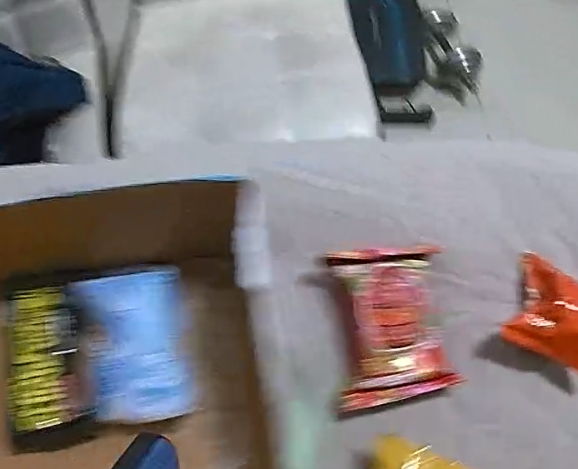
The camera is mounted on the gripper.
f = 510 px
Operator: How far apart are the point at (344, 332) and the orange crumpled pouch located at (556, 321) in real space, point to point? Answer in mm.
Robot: 152 mm
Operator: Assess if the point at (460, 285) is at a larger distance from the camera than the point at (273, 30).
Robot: No
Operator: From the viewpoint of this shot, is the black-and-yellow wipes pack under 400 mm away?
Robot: Yes
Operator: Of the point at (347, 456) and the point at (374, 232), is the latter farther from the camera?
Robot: Yes
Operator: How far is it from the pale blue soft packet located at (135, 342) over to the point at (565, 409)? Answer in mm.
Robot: 309 mm
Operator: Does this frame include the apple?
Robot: No
